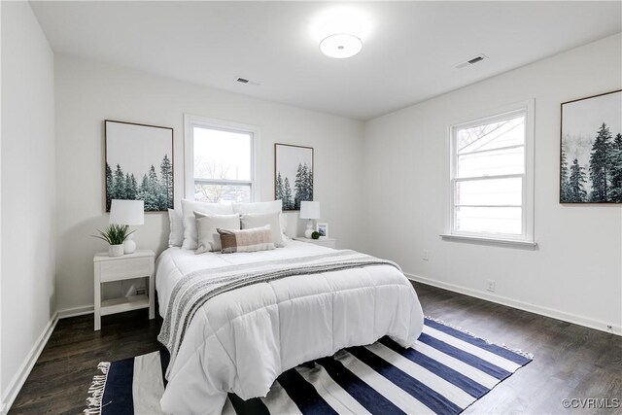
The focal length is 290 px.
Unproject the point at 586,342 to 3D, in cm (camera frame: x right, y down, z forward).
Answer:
(219, 107, 234)

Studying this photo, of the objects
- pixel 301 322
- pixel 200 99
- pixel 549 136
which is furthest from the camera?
pixel 200 99

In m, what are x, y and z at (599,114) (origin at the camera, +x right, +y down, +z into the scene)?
(2.51, -0.81, 2.56)

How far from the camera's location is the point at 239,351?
1.49 meters

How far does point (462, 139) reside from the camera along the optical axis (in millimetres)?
3732

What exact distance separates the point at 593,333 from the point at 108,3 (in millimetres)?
4607

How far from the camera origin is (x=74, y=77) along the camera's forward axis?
285 centimetres

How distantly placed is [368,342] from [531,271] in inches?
84.3

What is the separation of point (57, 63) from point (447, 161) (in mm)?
4345

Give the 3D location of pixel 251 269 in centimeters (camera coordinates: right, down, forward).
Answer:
(-42, 43, 204)

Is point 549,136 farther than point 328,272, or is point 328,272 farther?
point 549,136

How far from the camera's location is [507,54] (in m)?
2.79

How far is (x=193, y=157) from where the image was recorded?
352cm

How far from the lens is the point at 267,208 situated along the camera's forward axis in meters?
3.63

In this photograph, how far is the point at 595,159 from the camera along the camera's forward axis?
259cm

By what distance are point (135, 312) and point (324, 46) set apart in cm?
312

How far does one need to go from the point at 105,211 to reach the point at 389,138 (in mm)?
3843

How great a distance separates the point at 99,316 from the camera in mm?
2564

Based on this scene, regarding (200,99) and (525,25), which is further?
(200,99)

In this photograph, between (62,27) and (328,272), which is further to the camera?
(62,27)

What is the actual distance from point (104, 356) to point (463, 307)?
3.26m

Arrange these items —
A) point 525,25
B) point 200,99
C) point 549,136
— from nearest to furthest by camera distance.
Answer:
point 525,25 → point 549,136 → point 200,99

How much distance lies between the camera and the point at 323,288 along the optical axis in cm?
186
